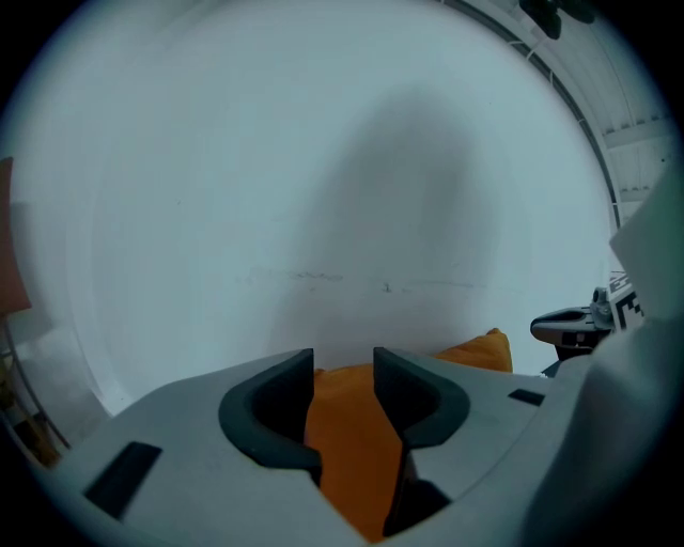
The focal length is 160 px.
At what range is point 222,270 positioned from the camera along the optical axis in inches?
8.41

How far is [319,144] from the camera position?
20.3 cm

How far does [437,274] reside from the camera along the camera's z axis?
23.5cm

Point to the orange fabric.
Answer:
(353, 450)

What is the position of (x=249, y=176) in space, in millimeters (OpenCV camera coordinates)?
(-140, -141, 201)

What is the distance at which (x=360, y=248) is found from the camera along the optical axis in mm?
223

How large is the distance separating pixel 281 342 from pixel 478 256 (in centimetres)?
36.0

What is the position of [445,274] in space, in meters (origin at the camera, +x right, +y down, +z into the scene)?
(0.163, 0.005, 0.236)

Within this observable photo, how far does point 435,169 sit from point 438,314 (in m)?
0.24

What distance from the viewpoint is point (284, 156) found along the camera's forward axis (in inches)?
7.94

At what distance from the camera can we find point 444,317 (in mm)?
245

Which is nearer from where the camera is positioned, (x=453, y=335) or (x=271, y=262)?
(x=271, y=262)

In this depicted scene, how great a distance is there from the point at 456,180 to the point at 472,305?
0.22 metres

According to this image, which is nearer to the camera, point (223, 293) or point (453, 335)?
point (223, 293)

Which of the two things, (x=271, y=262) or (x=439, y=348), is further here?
(x=439, y=348)

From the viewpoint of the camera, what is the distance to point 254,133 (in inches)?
7.59

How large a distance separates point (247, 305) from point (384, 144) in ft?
1.06

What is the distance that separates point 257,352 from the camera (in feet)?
0.76
